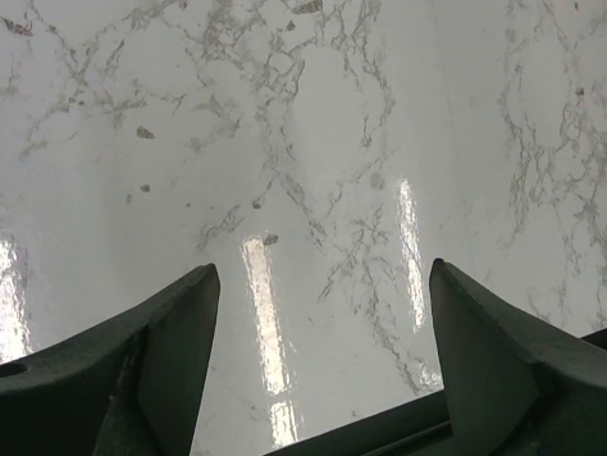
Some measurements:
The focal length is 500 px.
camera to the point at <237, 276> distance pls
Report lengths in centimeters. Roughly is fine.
33 cm
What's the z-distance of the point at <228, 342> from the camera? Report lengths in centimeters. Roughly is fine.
33 cm
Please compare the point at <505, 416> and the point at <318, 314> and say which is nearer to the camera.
The point at <505, 416>
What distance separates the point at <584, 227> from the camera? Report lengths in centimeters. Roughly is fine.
46 cm
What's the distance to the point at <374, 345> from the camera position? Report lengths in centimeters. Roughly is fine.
37 cm
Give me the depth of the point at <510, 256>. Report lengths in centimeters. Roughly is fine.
42 cm
